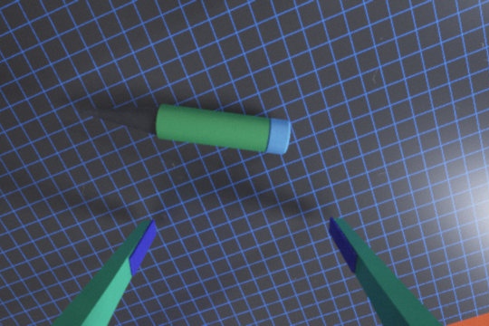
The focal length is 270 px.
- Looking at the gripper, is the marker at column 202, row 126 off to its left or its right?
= left
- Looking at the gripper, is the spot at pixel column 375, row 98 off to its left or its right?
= right
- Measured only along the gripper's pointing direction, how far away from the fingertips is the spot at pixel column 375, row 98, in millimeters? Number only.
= 13
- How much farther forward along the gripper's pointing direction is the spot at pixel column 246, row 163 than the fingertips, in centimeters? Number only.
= 1.0
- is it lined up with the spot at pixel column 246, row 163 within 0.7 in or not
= No
